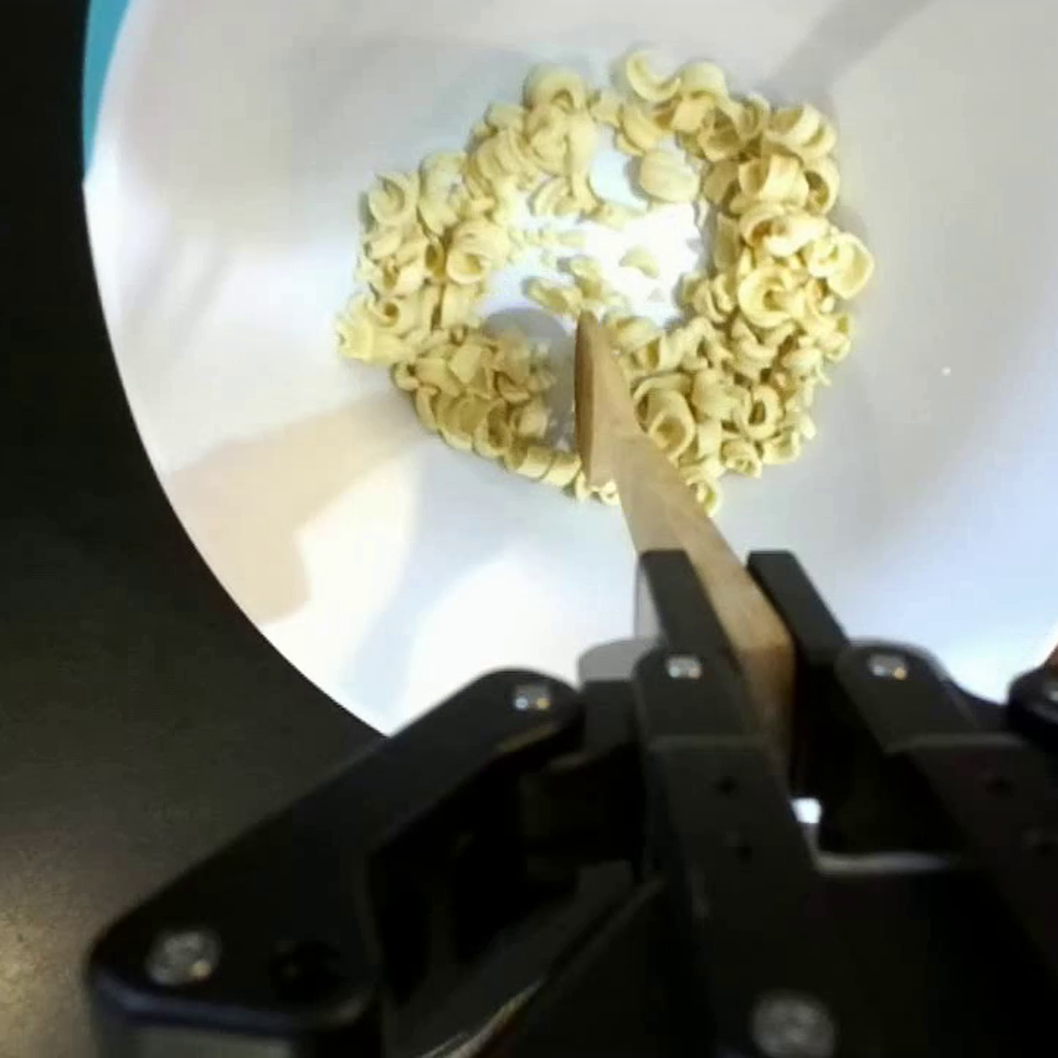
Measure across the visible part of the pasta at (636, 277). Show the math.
Actual size ≈ 16.8 cm
Edge pixels: (382, 173), (839, 360)
Size in pixels = √((839 − 382)² + (360 − 173)²) = 494 px
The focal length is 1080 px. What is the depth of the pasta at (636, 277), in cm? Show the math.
Distance = focal length × actual size / size in pixels = 1080 × 16.8 / 494 = 36.7 cm
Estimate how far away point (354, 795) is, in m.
0.10
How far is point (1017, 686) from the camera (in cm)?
12.3
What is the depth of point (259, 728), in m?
0.46
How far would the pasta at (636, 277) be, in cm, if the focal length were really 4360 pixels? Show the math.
Distance = focal length × actual size / size in pixels = 4360 × 16.8 / 494 = 148.3 cm
